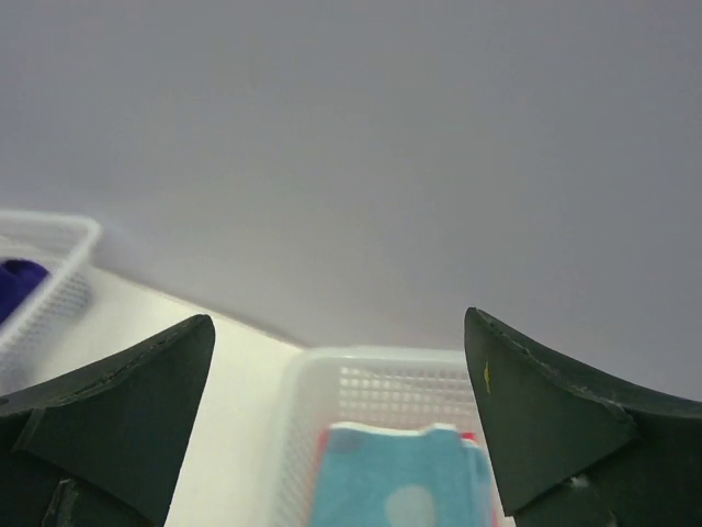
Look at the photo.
The surface at 467,508 is at a depth of 0.342 m.
Measured from the camera, the surface at 116,27 sits behind the surface at 183,397 by 0.247 m.
From where the picture was taken, the surface at 253,245 is about 0.477 m away.
From where the picture was taken, the surface at 546,124 is about 0.285 m away.
Comparing the surface at 403,22 with the surface at 1,421, the object at greater depth is the surface at 403,22.
Going straight from the surface at 116,27 to the surface at 546,124 covers 0.360 m.
